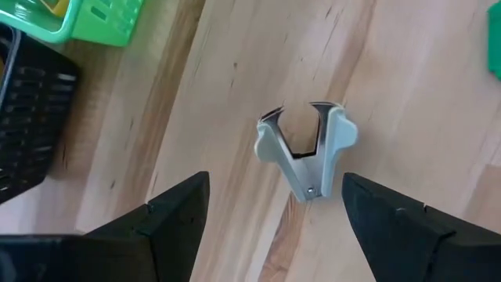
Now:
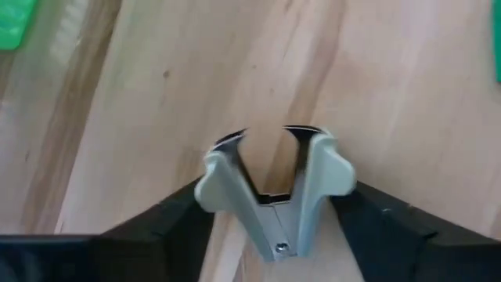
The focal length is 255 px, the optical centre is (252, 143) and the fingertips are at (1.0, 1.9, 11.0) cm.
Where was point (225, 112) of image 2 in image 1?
[277, 94]
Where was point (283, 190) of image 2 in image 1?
[310, 149]
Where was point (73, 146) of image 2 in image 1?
[164, 117]
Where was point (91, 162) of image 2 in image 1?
[178, 130]
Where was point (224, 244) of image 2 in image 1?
[275, 189]
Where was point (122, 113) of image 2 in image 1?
[201, 93]
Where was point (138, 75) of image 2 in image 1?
[214, 66]
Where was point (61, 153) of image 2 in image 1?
[156, 123]
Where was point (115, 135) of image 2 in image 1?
[196, 110]
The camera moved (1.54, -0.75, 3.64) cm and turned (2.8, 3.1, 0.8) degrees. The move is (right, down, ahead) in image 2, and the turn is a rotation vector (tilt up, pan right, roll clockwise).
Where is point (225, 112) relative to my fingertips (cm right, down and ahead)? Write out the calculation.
Same point in image 1: (277, 94)
Lens distortion: small
With the camera's turn undone = (277, 94) rotated by (-2.8, -3.1, -0.8) degrees = (262, 107)
Disparity in x = 262 - 225 = 37 px
Pixels from centre = 262 - 252 = 10 px
Depth = (focal length · move right - pixels from centre · move ahead) / disparity = (255 · 1.54 - 10 · 3.64) / 37 = (392.7 - 36.4) / 37 = 356.3 / 37 = 9.6 cm
Right of the camera = (x - centre x) · depth / focal length = (225 - 252) · 9.6 / 255 = -1.0 cm
Down from the camera = (y - centre y) · depth / focal length = (112 - 143) · 9.6 / 255 = -1.2 cm
Offset = (right, down, depth) - fingertips = (-1.0, -1.2, 9.6) - (1.0, 1.9, 11.0) = (-2.0, -3.1, -1.4) cm
Would the fingertips close on that exact spot? no
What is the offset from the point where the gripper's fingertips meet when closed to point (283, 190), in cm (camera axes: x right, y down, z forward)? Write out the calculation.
Same point in image 1: (310, 149)
Lens distortion: small
With the camera's turn undone = (310, 149) rotated by (-2.8, -3.1, -0.8) degrees = (296, 161)
Disparity in y = 161 - 190 = -29 px
Pixels from centre = 161 - 143 = 18 px
Depth = (focal length · move down - pixels from centre · move ahead) / disparity = (255 · (-0.75) - 18 · 3.64) / (-29) = (-191.25 - 65.52) / (-29) = -256.77 / (-29) = 8.9 cm
Right of the camera = (x - centre x) · depth / focal length = (283 - 252) · 8.9 / 255 = 1.1 cm
Down from the camera = (y - centre y) · depth / focal length = (190 - 143) · 8.9 / 255 = 1.6 cm
Offset = (right, down, depth) - fingertips = (1.1, 1.6, 8.9) - (1.0, 1.9, 11.0) = (0.1, -0.3, -2.1) cm
Would the fingertips close on that exact spot? yes
